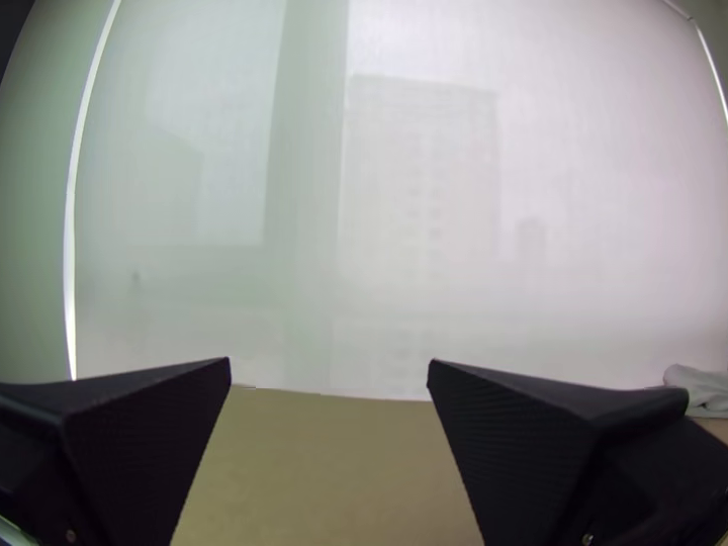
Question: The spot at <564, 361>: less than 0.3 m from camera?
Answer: no

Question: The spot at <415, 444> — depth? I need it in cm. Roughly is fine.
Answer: 42 cm

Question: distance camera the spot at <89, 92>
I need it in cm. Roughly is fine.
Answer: 53 cm

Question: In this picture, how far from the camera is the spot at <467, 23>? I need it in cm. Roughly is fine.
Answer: 55 cm

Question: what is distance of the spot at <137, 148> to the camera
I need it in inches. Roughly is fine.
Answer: 22 in

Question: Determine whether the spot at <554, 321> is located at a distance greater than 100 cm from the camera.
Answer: no

